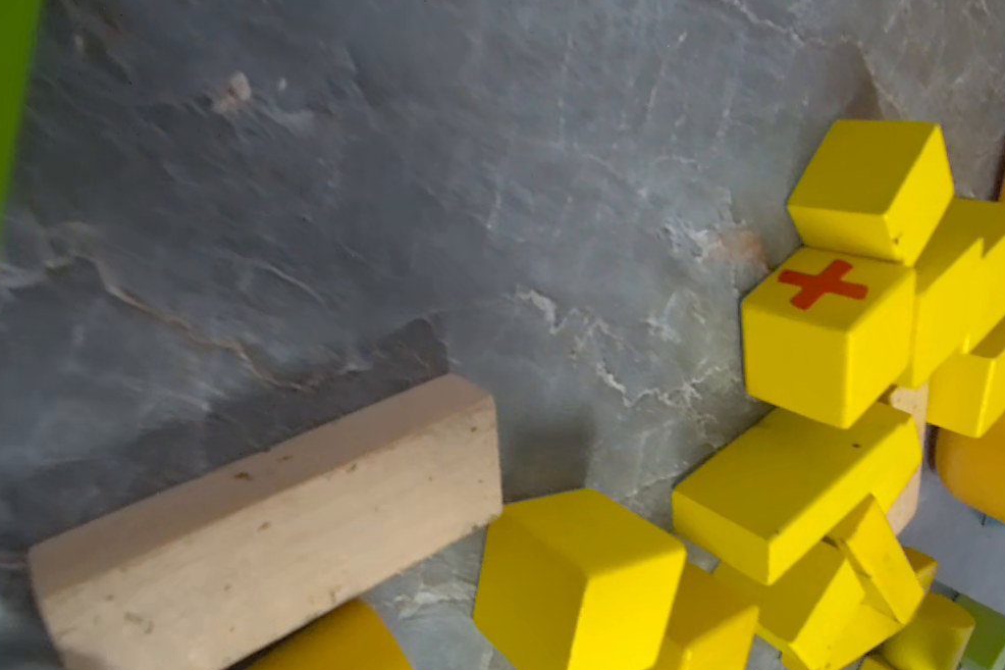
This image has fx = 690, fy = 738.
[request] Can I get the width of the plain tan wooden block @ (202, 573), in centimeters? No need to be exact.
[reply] 3 centimeters.
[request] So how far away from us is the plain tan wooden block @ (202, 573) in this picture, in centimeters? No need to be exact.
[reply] 10 centimeters.
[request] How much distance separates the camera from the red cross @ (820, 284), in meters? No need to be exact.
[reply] 0.17 meters.
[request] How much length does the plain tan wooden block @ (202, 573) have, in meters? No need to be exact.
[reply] 0.07 meters.
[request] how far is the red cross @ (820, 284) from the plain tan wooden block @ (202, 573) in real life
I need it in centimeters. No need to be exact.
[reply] 16 centimeters.
